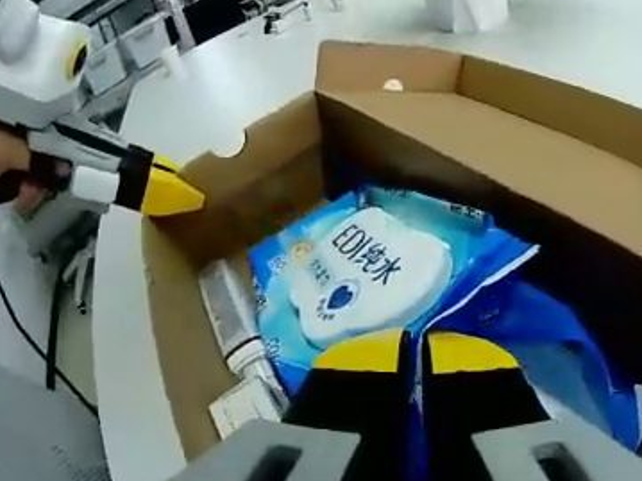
Has the white tube at <228, 306> got more than 10 centimetres of space between it and the camera? Answer yes or no.
=> Yes.
Judge whether the point at <371, 345> lies more than 8.3 centimetres away from the camera. Answer yes or no.
=> Yes.
Tell me if the point at <347, 351> is beyond 8 centimetres from the camera. Answer yes or no.
=> Yes.
